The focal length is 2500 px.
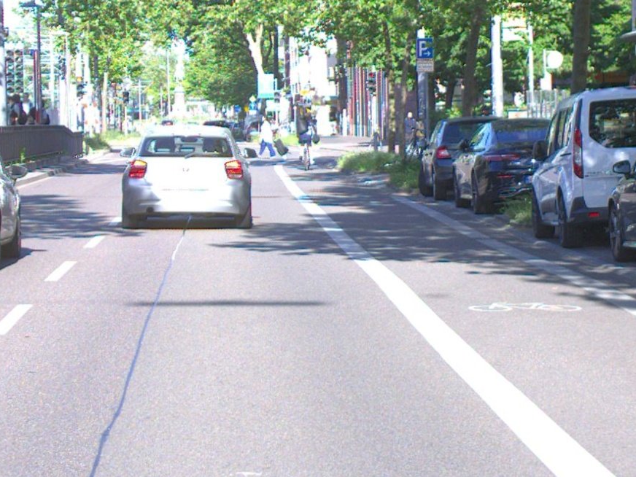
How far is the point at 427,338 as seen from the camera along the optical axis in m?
16.8

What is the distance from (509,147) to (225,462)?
27.4 meters

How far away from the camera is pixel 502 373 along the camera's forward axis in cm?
1461

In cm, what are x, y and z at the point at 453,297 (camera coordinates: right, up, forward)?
(109, -47, 2021)

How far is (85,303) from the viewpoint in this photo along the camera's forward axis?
19.7m

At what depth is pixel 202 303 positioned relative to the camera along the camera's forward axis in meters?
19.6

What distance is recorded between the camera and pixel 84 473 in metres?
10.5

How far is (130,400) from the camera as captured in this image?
13.1 metres

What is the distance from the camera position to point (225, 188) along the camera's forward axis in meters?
33.1

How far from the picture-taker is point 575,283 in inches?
854

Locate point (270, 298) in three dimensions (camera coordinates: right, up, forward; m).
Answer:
(-0.38, -0.48, 20.04)

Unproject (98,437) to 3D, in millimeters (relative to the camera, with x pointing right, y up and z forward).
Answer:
(-1023, -920, 11665)

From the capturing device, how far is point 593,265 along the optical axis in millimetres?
23737
